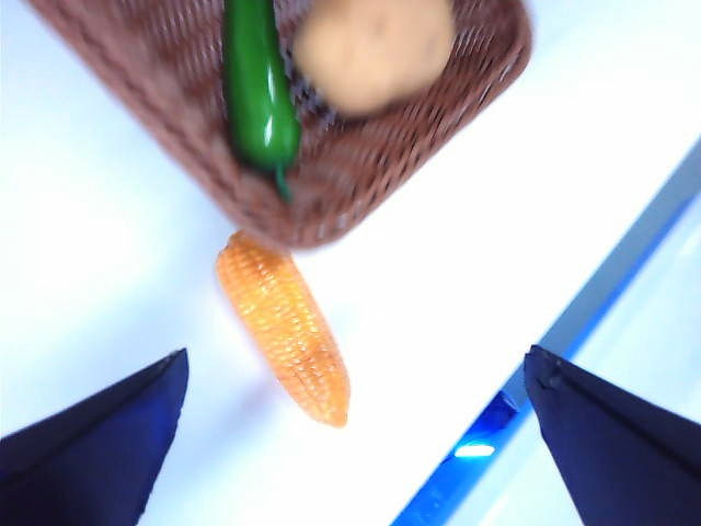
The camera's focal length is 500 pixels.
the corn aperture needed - 3.9 centimetres
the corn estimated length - 12.7 centimetres
